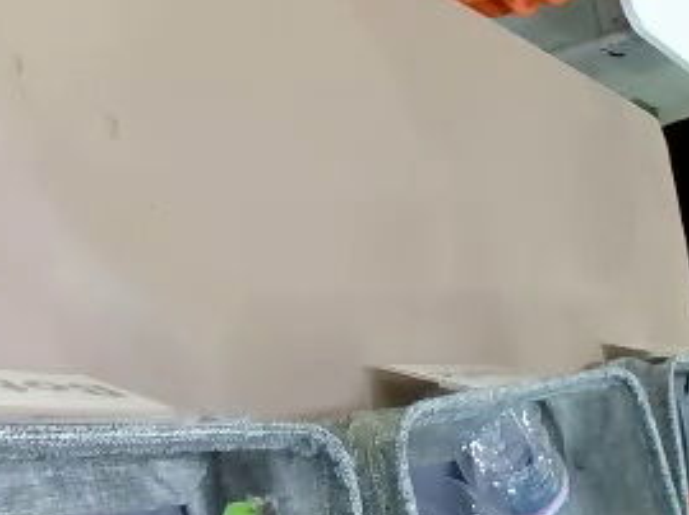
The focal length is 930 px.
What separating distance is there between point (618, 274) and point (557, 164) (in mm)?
136

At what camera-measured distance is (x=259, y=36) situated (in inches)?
21.32

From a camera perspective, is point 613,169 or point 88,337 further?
point 613,169

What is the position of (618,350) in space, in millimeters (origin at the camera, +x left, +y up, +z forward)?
(-252, -87, 826)

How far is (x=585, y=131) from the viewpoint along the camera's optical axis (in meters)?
0.902

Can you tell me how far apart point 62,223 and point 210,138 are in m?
0.112

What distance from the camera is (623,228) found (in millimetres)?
926

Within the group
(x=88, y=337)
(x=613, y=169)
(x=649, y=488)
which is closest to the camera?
(x=88, y=337)

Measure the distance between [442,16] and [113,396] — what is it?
1.534 ft

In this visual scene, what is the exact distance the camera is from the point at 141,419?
1.088ft

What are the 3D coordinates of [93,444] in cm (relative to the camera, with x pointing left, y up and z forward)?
(9.0, -6.5, 31.4)

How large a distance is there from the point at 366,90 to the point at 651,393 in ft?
1.088

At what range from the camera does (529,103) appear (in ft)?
2.653

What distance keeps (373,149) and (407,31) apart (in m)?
0.122

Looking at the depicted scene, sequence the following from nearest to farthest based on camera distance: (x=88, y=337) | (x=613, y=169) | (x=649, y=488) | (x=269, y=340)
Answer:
(x=88, y=337)
(x=269, y=340)
(x=649, y=488)
(x=613, y=169)

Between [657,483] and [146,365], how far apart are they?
0.381 meters

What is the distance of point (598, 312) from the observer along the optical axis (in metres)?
0.825

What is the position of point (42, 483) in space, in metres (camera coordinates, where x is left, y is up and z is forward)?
(0.126, -0.091, 0.361)

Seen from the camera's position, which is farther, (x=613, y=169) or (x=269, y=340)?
(x=613, y=169)

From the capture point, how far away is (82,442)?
1.003ft

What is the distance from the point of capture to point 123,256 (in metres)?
0.431

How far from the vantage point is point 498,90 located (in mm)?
772
